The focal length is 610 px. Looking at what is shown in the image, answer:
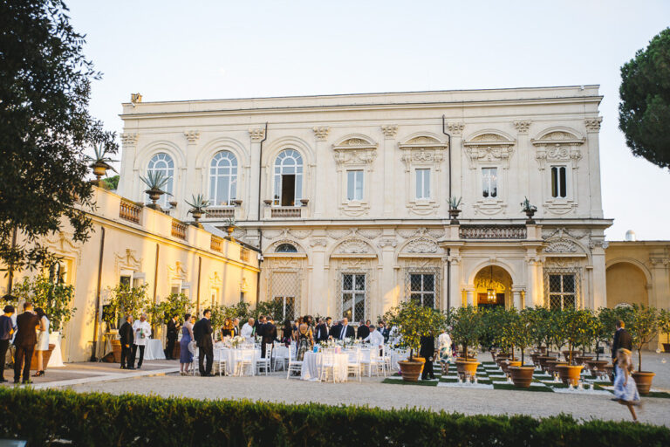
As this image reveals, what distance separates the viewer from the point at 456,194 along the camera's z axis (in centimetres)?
2838

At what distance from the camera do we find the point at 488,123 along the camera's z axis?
94.9 feet

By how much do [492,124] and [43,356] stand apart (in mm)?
22395

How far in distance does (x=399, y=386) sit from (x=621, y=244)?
798 inches

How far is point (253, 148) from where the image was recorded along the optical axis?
30.4m

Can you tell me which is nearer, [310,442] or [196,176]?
[310,442]

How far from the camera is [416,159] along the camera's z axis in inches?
1147

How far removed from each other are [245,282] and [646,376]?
59.9 feet

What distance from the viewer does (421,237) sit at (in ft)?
92.4

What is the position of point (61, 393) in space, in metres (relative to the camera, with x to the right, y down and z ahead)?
(-3.29, 2.04, 7.29)

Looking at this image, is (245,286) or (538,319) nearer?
(538,319)

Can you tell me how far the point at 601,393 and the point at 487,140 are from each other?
667 inches

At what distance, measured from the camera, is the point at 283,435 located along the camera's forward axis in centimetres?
665

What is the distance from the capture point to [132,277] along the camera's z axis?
1867 centimetres

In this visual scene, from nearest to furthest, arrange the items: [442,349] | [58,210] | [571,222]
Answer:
[58,210] → [442,349] → [571,222]

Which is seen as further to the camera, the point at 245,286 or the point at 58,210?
the point at 245,286

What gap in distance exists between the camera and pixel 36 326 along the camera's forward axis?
472 inches

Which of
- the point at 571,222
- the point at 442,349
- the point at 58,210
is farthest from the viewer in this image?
the point at 571,222

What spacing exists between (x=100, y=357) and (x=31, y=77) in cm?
1060

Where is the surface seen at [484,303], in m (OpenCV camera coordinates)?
(7.19, 3.84, 29.14)

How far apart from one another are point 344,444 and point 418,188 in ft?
75.7

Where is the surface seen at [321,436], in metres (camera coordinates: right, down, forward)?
(-0.15, 2.34, 6.65)

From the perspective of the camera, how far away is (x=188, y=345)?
14844 millimetres
